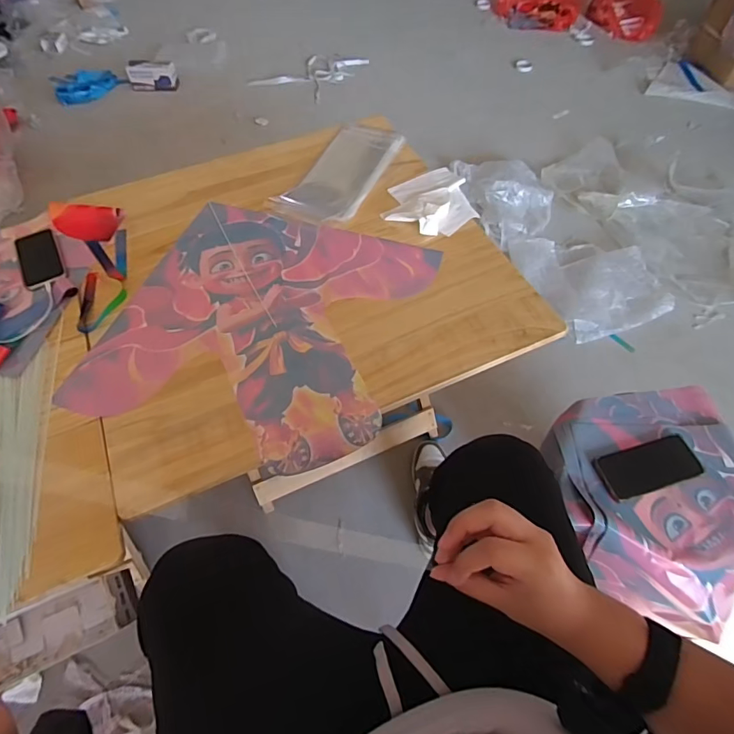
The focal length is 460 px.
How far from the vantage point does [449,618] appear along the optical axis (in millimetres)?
695

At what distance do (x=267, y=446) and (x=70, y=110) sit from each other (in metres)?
2.141

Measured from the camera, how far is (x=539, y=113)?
2023mm

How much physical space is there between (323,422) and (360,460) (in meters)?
0.466

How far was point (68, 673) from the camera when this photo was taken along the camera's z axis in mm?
951

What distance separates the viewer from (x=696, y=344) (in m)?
1.402

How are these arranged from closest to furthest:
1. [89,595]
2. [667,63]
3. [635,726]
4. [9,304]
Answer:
[635,726] < [89,595] < [9,304] < [667,63]

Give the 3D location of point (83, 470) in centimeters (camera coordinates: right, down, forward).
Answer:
(-41.9, 15.3, 68.2)

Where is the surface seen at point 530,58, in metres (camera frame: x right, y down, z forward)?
(0.740, -1.400, 2.094)

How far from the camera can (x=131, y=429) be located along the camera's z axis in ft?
2.364

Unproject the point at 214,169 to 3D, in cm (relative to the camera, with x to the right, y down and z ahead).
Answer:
(-34.8, -45.0, 105.2)

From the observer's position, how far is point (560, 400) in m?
1.288

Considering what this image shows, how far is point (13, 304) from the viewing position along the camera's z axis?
83.7 centimetres

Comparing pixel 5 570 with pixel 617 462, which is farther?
pixel 617 462

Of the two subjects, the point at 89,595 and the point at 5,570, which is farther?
the point at 89,595

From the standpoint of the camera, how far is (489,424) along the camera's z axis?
127.2 centimetres

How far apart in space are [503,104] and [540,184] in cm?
71.4

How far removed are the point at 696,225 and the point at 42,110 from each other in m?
2.622

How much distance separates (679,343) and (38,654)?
5.536ft

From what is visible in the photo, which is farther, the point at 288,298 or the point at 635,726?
the point at 288,298

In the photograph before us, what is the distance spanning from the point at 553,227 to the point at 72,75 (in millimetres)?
2289

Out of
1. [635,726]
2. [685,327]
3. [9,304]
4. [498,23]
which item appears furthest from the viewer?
[498,23]

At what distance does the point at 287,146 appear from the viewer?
1.093 m
